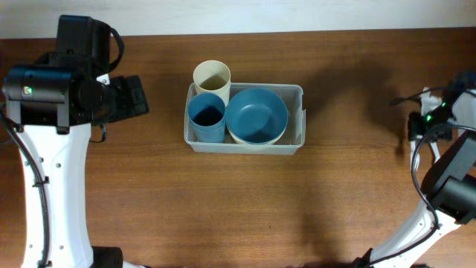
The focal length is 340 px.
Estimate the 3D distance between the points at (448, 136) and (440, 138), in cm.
2.0
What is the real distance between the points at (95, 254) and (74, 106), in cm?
21.2
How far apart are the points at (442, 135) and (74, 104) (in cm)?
83.2
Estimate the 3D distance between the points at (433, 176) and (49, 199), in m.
0.566
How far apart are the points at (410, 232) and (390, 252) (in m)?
0.064
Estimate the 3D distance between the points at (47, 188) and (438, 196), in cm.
56.0
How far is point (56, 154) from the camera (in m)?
0.360
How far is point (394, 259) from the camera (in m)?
0.641
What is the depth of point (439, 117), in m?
0.771
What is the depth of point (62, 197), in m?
0.368
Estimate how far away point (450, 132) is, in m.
0.842
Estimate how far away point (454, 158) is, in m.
0.527
